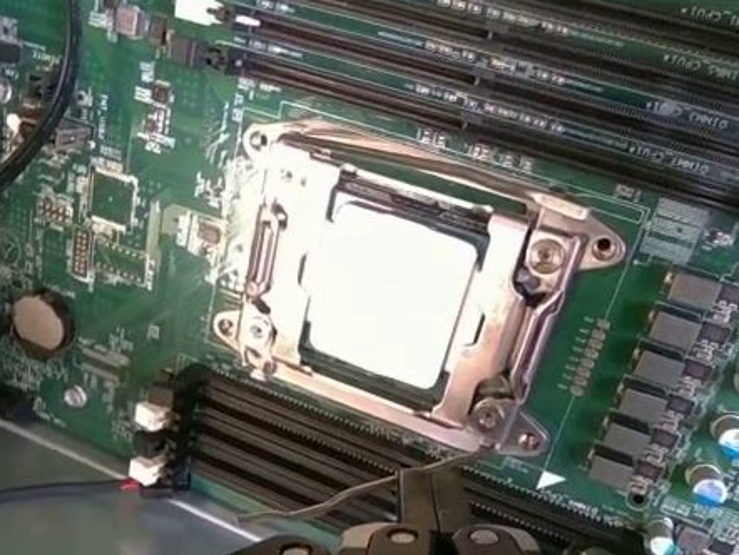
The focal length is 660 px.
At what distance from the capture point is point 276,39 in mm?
173

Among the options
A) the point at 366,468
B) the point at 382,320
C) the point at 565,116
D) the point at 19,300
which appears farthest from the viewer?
the point at 19,300

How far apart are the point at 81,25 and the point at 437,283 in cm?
11.8

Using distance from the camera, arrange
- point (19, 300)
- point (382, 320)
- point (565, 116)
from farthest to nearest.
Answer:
point (19, 300)
point (382, 320)
point (565, 116)

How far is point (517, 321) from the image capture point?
0.167 metres

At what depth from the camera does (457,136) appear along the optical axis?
6.50 inches

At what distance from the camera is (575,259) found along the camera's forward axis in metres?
0.161

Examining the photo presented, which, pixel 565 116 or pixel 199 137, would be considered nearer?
pixel 565 116

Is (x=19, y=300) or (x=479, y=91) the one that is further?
(x=19, y=300)

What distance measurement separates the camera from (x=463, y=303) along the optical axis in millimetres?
169

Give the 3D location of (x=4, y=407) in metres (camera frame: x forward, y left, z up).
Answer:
(0.227, 0.128, -0.045)

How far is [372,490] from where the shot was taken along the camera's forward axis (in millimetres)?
199

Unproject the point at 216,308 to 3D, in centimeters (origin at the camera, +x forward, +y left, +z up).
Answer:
(20.2, 4.7, -1.0)

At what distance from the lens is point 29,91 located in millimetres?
191

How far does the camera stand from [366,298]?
0.177 meters

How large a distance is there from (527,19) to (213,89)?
0.085 metres

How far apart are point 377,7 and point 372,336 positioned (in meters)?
0.083

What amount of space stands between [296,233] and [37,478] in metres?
0.123

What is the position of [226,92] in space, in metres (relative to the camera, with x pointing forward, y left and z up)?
(0.184, 0.039, 0.050)

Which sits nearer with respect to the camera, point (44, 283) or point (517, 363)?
point (517, 363)

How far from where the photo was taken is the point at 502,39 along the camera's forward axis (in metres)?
0.157

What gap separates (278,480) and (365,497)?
0.029m
